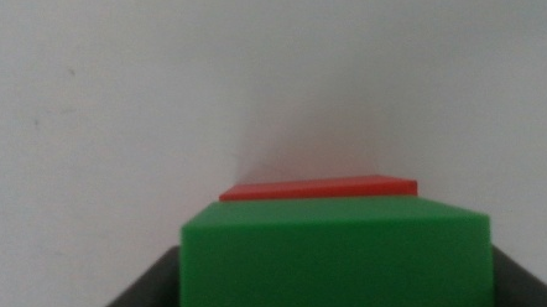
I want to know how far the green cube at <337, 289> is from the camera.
9.4cm from the camera.
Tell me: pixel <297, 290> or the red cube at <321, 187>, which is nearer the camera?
Pixel <297, 290> is closest.
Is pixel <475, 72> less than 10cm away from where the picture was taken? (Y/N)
N
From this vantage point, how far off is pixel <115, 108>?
Somewhere near 19.1cm.
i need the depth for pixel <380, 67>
19.0cm.
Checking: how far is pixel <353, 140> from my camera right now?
That's 18.9cm.
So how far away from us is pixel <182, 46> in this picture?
I'd estimate 19.1cm.
